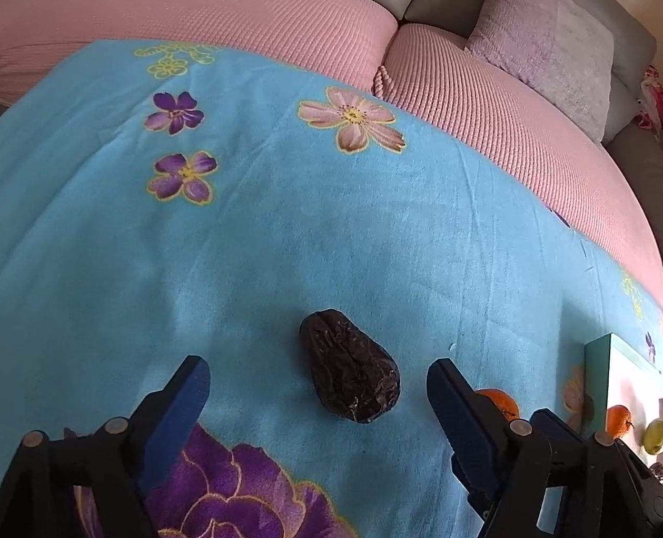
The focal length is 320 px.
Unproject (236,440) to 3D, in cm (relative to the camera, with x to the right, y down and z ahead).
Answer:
(-4.0, 7.4, 12.2)

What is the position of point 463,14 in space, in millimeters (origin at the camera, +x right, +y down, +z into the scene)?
(331, -620, 559)

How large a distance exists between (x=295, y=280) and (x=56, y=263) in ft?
0.43

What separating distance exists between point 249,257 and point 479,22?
702 millimetres

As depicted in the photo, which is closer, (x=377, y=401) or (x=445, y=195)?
(x=377, y=401)

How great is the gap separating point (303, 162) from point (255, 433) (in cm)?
16.2

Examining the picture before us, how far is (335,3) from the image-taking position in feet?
1.37

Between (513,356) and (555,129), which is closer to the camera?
(513,356)

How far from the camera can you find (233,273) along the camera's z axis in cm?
15.6

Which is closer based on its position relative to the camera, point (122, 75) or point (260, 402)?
point (260, 402)

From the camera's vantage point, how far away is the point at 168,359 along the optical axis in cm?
12.6

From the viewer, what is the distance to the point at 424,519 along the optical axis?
0.13m

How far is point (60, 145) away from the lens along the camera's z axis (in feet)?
0.48

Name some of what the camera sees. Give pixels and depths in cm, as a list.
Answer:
- dark wrinkled date [351, 376]: 12.9 cm
- blue flowered cloth [257, 226]: 17.2 cm

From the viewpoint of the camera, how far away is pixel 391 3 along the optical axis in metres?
0.59

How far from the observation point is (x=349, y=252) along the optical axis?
18.3 cm

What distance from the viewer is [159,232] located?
0.15 metres

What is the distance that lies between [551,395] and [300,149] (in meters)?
0.26
